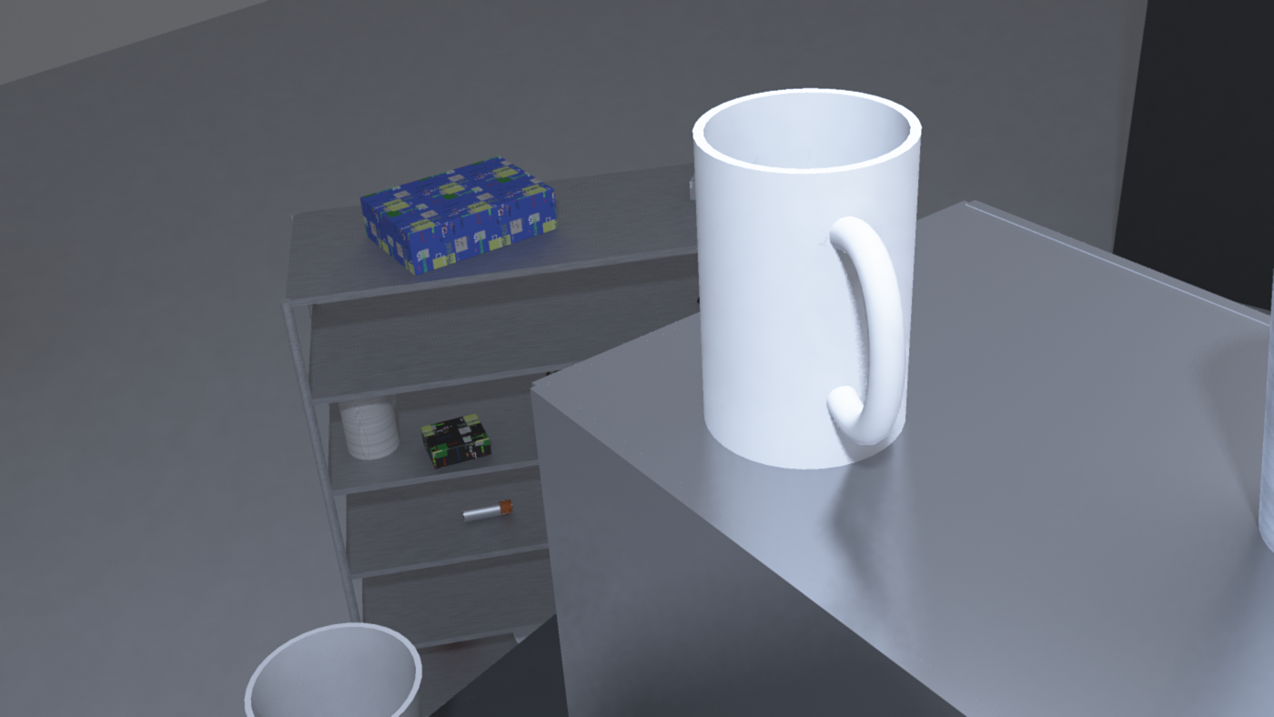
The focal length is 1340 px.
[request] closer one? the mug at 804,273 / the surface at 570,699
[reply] mug at 804,273
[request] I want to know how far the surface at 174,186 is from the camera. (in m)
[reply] 3.85
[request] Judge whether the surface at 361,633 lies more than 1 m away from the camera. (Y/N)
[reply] N
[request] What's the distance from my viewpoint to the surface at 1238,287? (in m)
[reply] 2.92
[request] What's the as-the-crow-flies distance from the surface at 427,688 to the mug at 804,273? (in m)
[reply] 1.80
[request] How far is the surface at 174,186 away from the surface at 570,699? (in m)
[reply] 3.61
